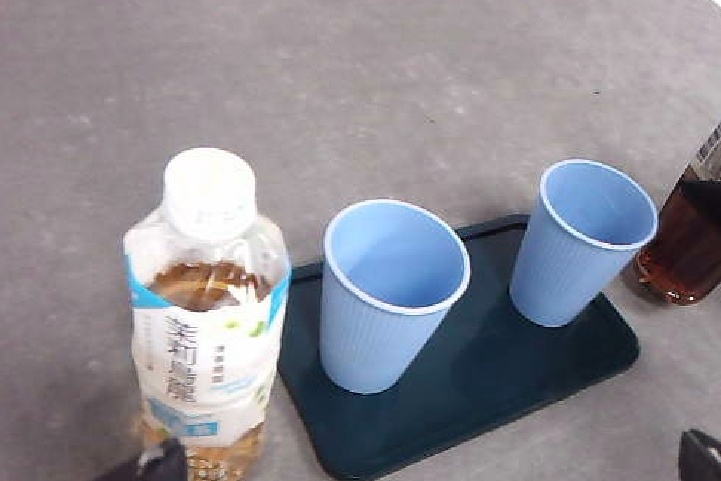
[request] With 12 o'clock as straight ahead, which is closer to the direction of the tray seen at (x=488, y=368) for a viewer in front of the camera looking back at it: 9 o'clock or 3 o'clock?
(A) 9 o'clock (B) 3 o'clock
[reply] A
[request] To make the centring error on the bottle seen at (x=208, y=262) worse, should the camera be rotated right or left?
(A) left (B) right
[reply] B
